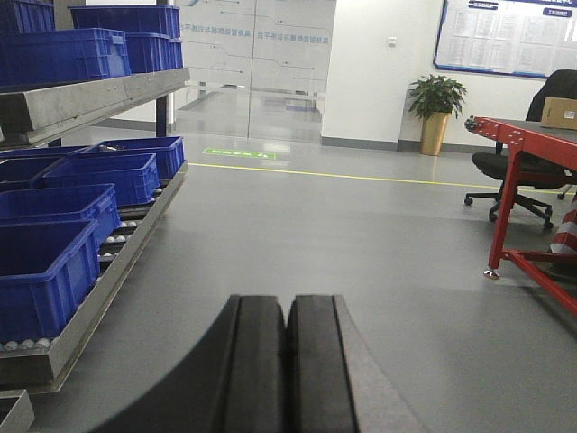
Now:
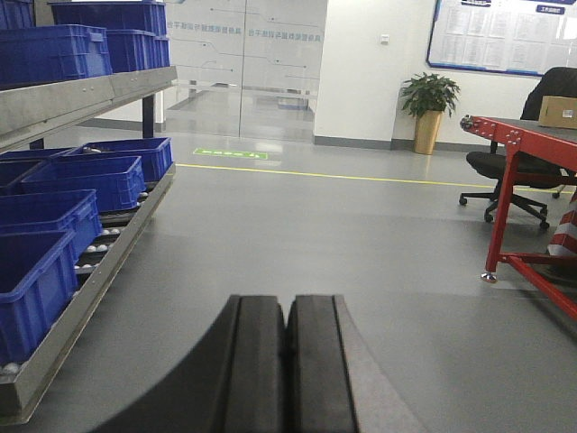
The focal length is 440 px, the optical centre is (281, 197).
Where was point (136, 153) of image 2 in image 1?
[151, 151]
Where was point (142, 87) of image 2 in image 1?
[159, 88]
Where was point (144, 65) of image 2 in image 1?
[160, 66]
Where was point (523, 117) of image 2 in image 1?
[528, 119]
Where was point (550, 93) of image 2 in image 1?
[554, 95]
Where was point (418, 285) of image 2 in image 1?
[422, 280]
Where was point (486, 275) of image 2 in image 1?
[489, 272]
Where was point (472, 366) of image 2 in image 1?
[473, 357]
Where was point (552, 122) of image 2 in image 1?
[554, 123]
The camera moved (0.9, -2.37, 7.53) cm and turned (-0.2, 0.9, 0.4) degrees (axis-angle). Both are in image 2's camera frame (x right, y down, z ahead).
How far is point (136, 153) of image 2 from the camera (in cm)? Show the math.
Match in image 1: (151, 151)
Lens distortion: small
Without the rotation = (151, 151) rotated by (0.2, -0.9, -0.4) degrees = (143, 150)
Disparity in x = 143 - 136 = 7 px, too small to triangulate
Depth ~ 213.9 cm
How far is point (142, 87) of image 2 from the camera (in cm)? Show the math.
Match in image 1: (159, 88)
Lens distortion: small
Without the rotation = (159, 88) rotated by (0.2, -0.9, -0.4) degrees = (151, 87)
Disparity in x = 151 - 142 = 9 px, too small to triangulate
Depth ~ 171.2 cm
